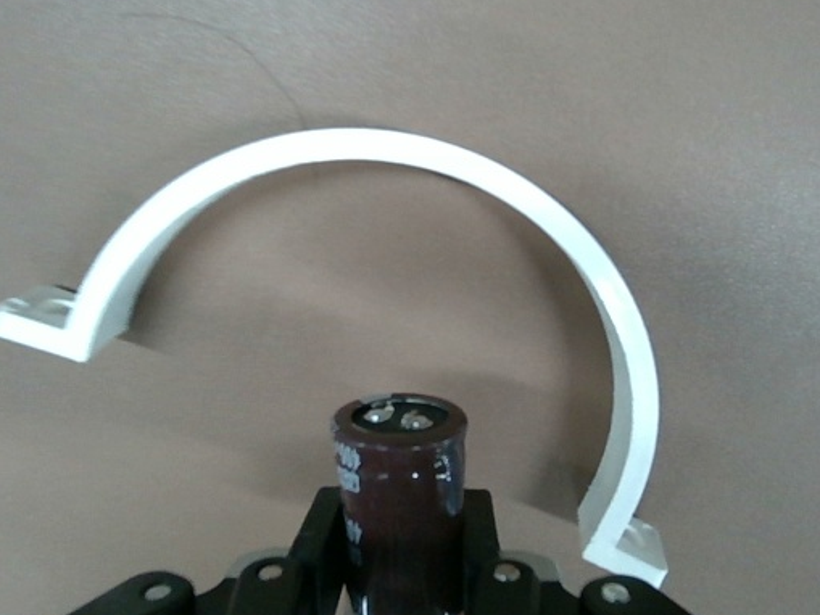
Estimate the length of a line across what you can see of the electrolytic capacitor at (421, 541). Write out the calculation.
Real size ≈ 2.4 cm
Edges: (348, 541), (463, 541)
Apparent size = 463 - 348 = 115 px
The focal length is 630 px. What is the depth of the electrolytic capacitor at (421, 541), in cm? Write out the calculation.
Depth = focal length · real size / apparent size = 630 · 2.4 / 115 = 13.1 cm
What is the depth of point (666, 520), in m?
0.204
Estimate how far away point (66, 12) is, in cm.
16.1
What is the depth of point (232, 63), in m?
0.165
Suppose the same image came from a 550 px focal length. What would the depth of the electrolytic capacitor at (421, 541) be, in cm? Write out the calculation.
Depth = focal length · real size / apparent size = 550 · 2.4 / 115 = 11.5 cm
